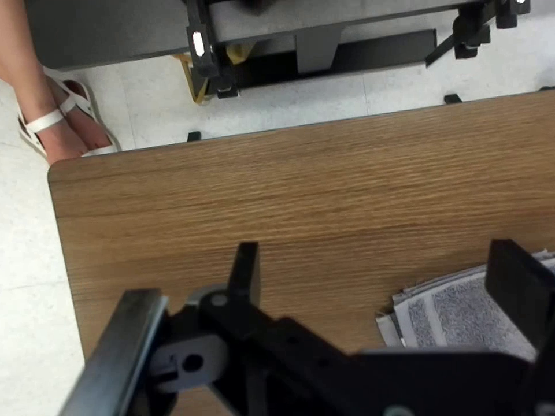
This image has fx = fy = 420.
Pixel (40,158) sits 111.9 cm from the camera.
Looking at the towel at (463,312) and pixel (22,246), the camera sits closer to the towel at (463,312).
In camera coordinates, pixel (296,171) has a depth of 41.9 cm.
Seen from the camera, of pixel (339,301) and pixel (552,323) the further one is pixel (339,301).
